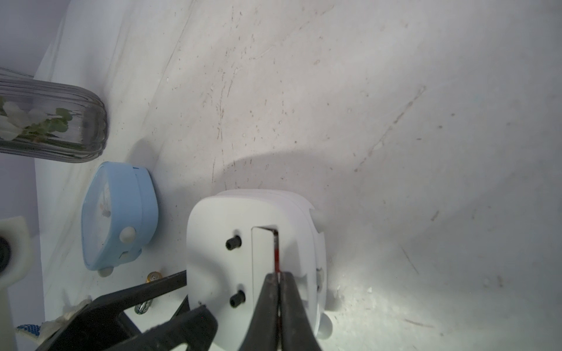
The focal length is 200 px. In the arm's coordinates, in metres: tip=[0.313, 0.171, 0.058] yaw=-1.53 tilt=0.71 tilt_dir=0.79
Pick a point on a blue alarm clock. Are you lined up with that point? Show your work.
Blue alarm clock: at (120, 207)
Where the gripper would land if lowered vertically: (312, 253)
Error right in the picture ≈ -0.168 m
Error up in the picture ≈ 0.022 m
Picture right, in the arm's axes = (cos(yaw), sin(yaw)) = (cos(-1.53), sin(-1.53)) = (0.041, -0.999)
Picture up, in the arm's axes = (-sin(yaw), cos(yaw)) = (0.999, 0.041)
Move = error right · picture right + error up · picture up = -0.168 · (0.041, -0.999) + 0.022 · (0.999, 0.041) = (0.015, 0.169) m
Target = tip + move = (0.313, 0.171) + (0.015, 0.169) = (0.328, 0.340) m
Distance to move = √(0.015² + 0.169²) = 0.170 m
Lined up (within 0.02 m)? 0.170 ≥ 0.02, so no
